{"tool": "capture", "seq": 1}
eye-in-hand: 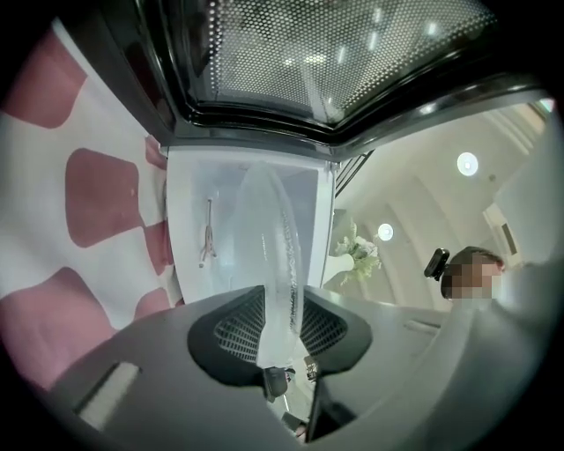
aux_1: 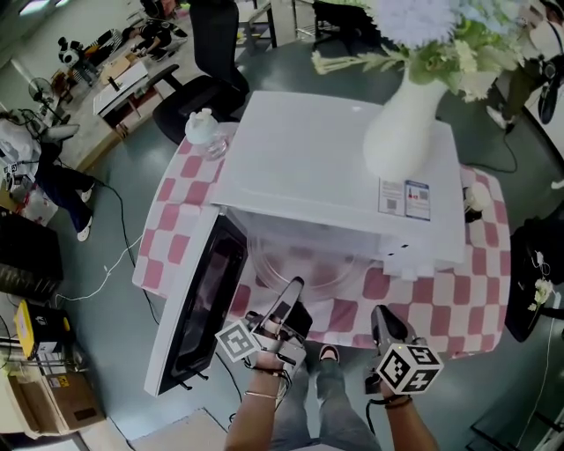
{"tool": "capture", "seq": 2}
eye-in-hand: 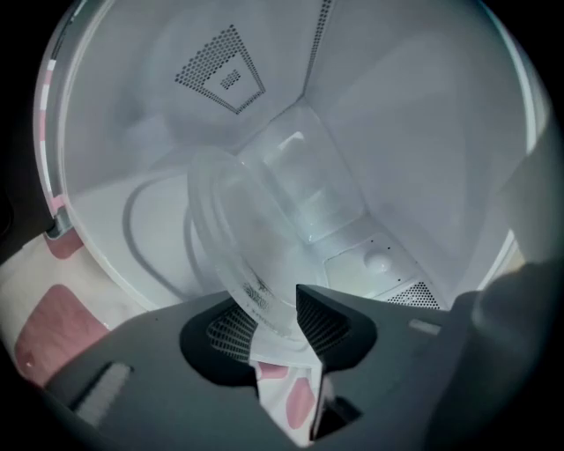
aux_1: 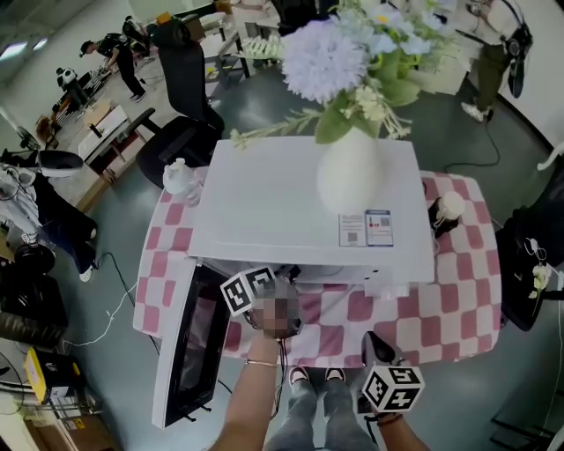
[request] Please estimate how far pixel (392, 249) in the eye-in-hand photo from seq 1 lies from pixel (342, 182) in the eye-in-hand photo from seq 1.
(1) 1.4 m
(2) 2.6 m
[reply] 2
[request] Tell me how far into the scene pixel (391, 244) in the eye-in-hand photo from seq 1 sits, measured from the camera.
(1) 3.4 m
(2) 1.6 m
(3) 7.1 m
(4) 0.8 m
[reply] 1
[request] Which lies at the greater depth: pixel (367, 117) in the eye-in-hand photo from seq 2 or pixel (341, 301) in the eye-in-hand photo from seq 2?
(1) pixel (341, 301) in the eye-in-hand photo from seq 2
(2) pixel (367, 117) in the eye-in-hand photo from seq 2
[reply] 2
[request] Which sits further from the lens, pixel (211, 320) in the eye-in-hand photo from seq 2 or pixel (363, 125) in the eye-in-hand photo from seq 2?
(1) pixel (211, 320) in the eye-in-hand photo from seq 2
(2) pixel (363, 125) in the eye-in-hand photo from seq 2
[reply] 2
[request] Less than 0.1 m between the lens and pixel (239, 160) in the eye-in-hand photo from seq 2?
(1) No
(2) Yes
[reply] 1
